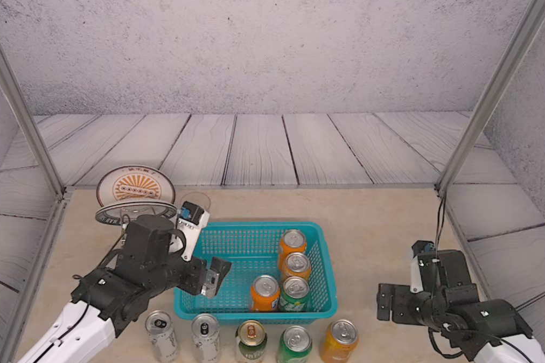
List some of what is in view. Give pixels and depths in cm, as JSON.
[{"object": "green gold beer can", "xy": [250, 335], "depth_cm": 81.2}, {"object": "upright plate with sunburst", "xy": [119, 182], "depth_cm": 103.4}]
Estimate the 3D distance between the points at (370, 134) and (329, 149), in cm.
11.7
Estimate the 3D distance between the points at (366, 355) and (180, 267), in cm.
50.4
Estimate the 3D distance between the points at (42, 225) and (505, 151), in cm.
126.1
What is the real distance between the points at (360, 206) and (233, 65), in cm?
54.7
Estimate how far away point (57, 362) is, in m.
0.460
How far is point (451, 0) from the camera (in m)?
0.870
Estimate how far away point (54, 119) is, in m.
1.093
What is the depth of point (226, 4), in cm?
87.4
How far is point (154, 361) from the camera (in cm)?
88.2
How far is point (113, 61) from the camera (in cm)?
96.6
